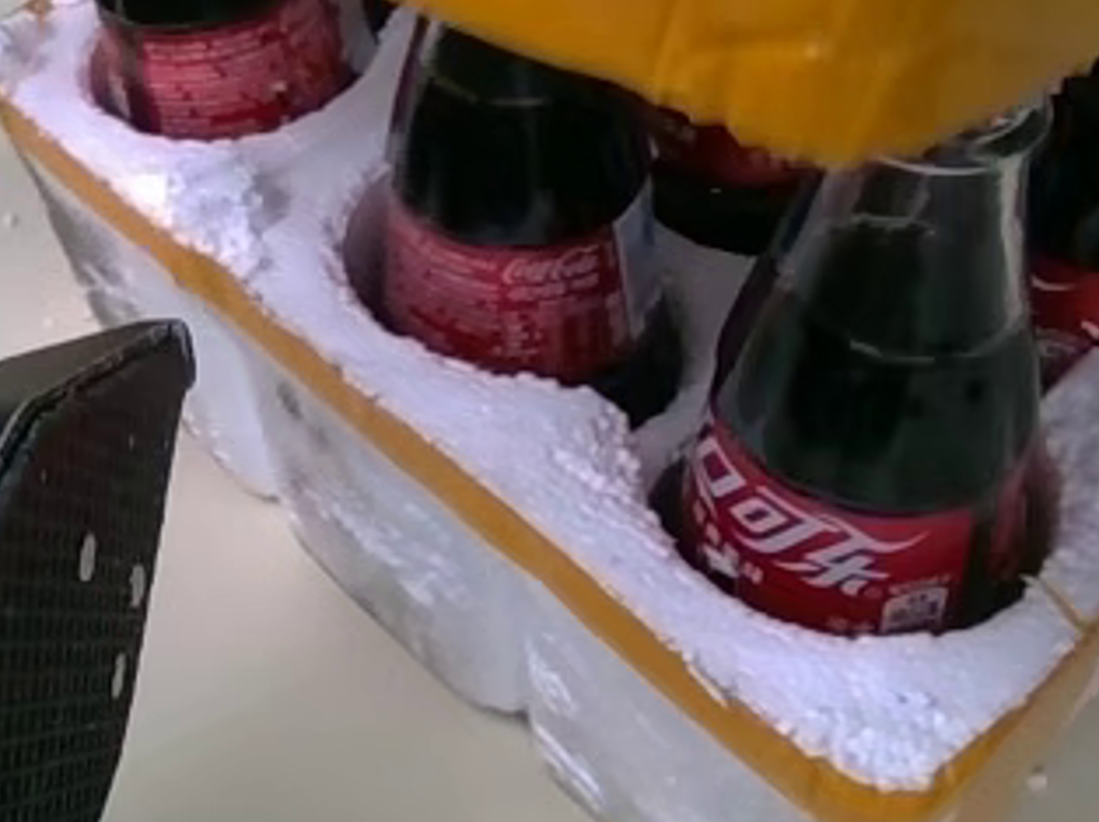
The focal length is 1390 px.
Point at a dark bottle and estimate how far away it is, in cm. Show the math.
Location: (855, 477)
Edge pixels: (734, 355), (1038, 378)
Apparent size = √((1038 - 734)² + (378 - 355)²) = 305 px
True size ≈ 4.1 cm
Depth = focal length · true size / apparent size = 1390 · 4.1 / 305 = 18.7 cm
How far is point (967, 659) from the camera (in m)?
0.192
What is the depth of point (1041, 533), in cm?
20.9
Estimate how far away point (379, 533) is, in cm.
26.9
